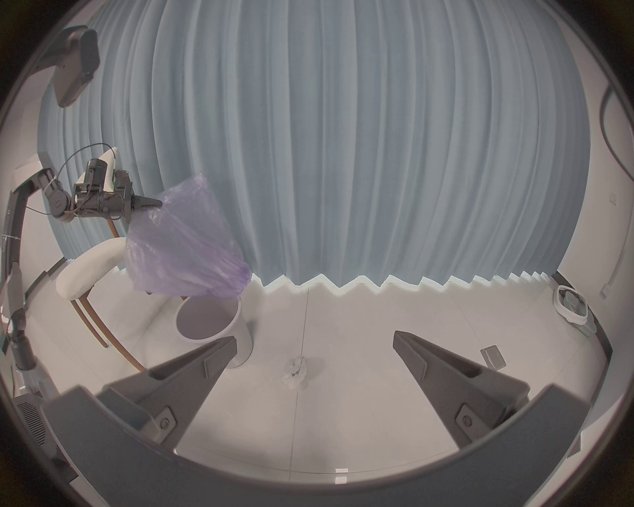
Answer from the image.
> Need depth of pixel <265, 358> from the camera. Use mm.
roughly 554mm
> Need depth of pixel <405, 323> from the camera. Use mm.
roughly 630mm
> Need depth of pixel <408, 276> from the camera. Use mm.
roughly 800mm
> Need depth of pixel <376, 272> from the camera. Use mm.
roughly 794mm
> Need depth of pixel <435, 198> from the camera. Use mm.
roughly 569mm
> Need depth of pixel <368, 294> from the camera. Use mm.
roughly 783mm
